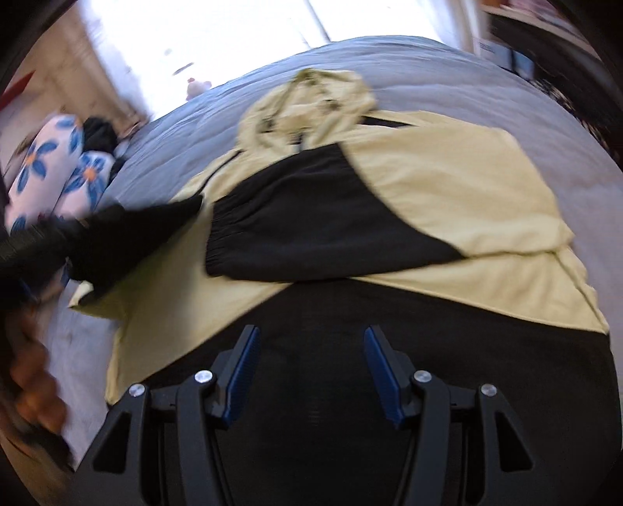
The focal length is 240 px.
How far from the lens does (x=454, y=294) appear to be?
0.506ft

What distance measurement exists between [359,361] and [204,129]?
647 mm

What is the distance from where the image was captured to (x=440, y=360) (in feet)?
0.442

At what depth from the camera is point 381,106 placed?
0.330 metres

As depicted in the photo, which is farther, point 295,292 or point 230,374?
point 295,292

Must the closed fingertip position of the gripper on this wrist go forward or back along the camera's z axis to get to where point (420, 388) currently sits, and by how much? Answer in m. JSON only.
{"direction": "back", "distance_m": 0.062}

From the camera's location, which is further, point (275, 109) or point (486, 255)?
point (275, 109)

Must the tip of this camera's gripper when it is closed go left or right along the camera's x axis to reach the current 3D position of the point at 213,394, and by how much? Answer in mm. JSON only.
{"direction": "left", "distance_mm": 35}

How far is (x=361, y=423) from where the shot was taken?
5.09 inches

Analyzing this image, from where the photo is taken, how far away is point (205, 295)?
0.743 feet

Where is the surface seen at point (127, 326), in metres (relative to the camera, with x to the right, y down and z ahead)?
(-0.239, 0.076, 0.233)

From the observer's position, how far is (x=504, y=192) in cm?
17.7

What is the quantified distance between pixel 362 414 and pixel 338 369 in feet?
0.123

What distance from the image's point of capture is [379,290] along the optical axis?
17.8cm

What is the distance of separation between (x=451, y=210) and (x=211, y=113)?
716mm

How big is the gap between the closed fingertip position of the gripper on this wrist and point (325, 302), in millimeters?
60

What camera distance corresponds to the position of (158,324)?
22.5 centimetres

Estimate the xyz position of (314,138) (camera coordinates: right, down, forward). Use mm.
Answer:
(3, -185, 308)

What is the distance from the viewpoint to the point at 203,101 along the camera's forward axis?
718mm

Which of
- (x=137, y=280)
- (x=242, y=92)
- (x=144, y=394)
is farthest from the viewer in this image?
(x=242, y=92)

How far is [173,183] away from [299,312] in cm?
41.8

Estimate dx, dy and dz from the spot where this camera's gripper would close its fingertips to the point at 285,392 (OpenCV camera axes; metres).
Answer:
(-0.020, 0.055, 0.027)

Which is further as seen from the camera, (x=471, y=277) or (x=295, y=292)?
(x=295, y=292)

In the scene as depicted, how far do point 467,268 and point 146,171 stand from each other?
2.456 ft

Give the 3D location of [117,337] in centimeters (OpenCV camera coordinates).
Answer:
(-25.8, 9.3, 22.6)

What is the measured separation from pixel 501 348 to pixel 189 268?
315mm

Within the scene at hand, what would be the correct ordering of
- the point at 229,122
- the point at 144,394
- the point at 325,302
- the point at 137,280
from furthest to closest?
1. the point at 229,122
2. the point at 137,280
3. the point at 325,302
4. the point at 144,394
